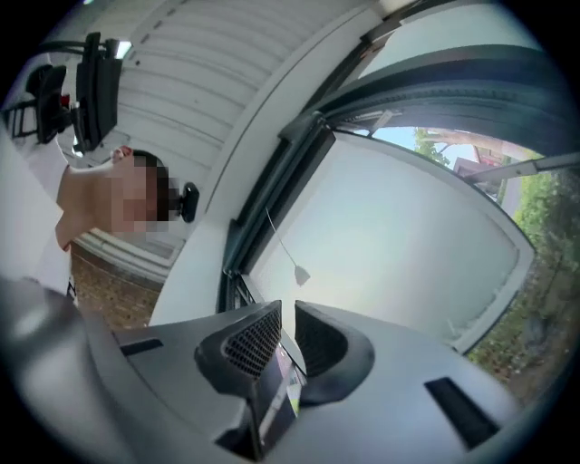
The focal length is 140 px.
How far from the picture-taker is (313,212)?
51.3 cm

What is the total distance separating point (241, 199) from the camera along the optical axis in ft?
3.99

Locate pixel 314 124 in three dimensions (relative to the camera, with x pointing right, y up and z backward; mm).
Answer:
(94, 405, -423)

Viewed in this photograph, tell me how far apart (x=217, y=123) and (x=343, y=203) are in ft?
4.81

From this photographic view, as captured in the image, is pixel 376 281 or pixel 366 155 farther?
pixel 366 155

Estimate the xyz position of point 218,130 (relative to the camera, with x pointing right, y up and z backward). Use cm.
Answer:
(-70.2, 103.5, -107.9)

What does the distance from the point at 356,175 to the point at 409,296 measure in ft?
1.32

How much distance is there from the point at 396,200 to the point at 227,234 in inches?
43.82

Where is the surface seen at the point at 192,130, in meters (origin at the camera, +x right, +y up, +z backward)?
(-0.957, 1.020, -0.993)

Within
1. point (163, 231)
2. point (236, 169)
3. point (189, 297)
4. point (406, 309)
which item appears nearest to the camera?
point (406, 309)

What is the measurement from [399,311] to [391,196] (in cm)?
32.6

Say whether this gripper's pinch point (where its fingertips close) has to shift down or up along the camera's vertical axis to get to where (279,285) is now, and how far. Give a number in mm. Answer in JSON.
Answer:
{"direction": "down", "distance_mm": 169}

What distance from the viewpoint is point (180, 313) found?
1.320 ft

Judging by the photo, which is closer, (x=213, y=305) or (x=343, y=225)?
(x=343, y=225)

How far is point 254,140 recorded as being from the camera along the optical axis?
1.00 m

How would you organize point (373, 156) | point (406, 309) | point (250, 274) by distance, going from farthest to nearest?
point (250, 274), point (373, 156), point (406, 309)

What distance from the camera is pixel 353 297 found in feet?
1.22

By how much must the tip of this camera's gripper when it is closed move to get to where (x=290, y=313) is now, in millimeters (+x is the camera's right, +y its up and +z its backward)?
(11, -264, -397)

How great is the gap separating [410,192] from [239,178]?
46.94 inches

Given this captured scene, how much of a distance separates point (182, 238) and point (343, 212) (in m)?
1.85

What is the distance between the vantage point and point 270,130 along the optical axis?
98.8 cm

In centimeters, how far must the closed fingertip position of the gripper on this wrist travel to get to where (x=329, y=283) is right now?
36.9

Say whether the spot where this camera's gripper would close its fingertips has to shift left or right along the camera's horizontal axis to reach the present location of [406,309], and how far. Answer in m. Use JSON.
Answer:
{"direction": "right", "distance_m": 0.319}

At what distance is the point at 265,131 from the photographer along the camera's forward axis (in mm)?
985

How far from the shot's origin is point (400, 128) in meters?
0.25

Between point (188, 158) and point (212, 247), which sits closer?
point (212, 247)

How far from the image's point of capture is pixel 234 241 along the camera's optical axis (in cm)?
96.4
